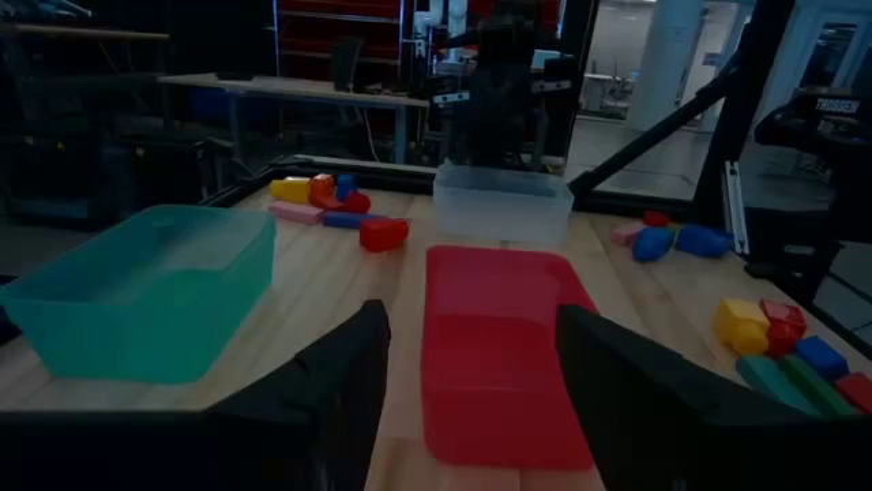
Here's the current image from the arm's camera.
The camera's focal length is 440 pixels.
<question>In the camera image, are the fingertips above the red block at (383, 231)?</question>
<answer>No.</answer>
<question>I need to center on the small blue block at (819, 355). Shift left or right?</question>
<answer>right</answer>
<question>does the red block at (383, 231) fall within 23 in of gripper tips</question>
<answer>Yes.</answer>
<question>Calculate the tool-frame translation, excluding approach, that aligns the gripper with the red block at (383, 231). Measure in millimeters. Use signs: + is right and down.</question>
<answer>[-78, 104]</answer>
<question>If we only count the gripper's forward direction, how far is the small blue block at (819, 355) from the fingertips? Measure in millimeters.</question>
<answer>205</answer>
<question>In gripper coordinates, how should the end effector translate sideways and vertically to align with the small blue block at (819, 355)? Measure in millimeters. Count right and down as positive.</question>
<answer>[294, 144]</answer>
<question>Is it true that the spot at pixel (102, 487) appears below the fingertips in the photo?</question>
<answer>Yes.</answer>
